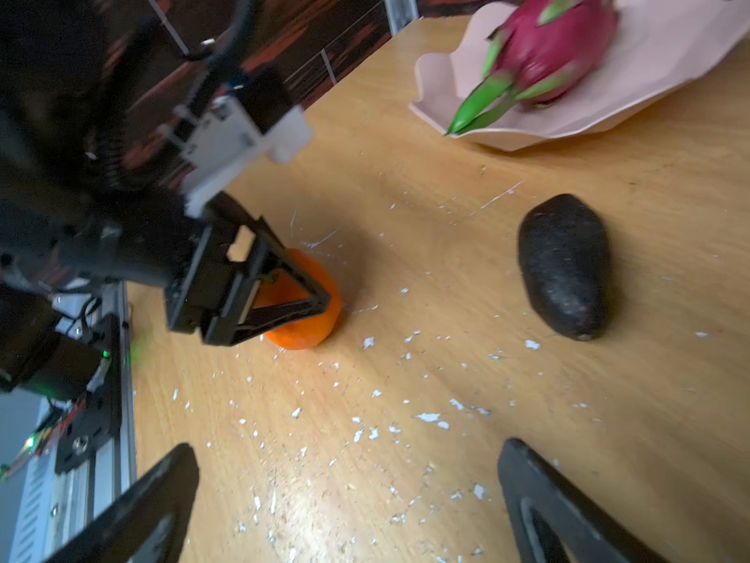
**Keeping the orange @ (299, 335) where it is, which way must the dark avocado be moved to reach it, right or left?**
left

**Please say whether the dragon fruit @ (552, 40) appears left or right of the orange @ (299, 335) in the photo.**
right

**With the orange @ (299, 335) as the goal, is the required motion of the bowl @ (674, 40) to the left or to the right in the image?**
left

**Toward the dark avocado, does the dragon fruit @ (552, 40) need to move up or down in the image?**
down

